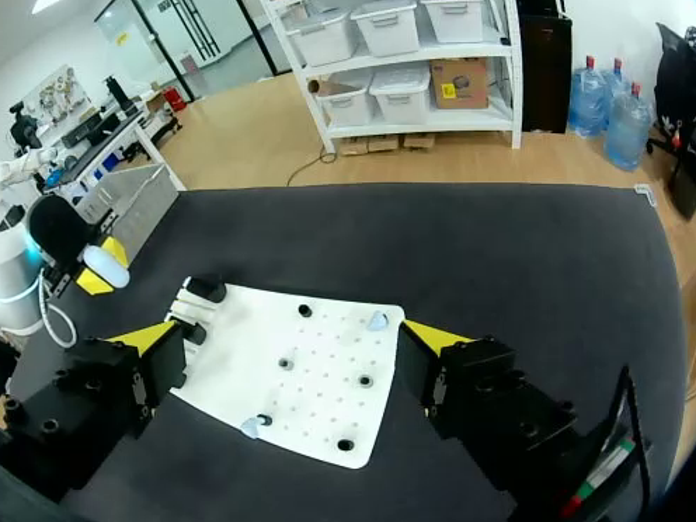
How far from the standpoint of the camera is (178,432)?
253mm

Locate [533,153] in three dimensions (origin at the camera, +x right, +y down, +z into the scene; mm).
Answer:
(1063, -539, 1340)

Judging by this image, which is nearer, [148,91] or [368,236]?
[368,236]

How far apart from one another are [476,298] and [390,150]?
153.8 centimetres

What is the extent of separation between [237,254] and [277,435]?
251mm

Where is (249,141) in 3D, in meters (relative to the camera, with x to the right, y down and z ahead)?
(-0.803, -0.987, 2.211)

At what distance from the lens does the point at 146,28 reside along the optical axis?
8.177 feet

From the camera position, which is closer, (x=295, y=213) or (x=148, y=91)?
(x=295, y=213)

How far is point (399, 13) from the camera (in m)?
0.926

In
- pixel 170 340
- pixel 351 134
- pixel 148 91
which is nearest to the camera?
pixel 170 340

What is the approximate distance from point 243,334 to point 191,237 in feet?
0.760

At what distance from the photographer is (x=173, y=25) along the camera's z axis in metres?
2.511

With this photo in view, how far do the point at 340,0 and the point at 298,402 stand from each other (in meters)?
1.948

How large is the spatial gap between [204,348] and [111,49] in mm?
5482

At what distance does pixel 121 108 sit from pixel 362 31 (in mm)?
3086

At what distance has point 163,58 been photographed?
296.0 cm

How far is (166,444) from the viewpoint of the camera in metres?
0.246

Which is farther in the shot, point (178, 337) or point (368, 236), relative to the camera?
point (368, 236)

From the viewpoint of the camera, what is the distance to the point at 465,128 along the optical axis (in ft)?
4.577

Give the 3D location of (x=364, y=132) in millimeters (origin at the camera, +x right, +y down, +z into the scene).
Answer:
(108, -725, 1586)

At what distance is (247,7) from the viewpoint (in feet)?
7.683

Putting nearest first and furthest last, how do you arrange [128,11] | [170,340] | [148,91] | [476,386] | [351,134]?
1. [476,386]
2. [170,340]
3. [351,134]
4. [128,11]
5. [148,91]

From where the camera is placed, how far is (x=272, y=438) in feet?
0.773
